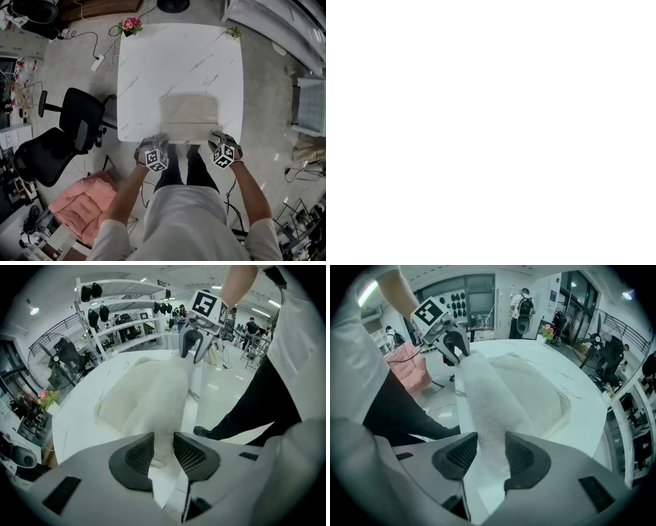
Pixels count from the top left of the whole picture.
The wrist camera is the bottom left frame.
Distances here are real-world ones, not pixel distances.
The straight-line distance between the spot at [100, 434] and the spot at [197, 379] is 11.8 inches.
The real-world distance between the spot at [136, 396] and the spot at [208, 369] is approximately 70.1 inches.
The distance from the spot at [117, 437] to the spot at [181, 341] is 12.4 inches.
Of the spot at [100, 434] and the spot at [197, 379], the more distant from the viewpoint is the spot at [197, 379].
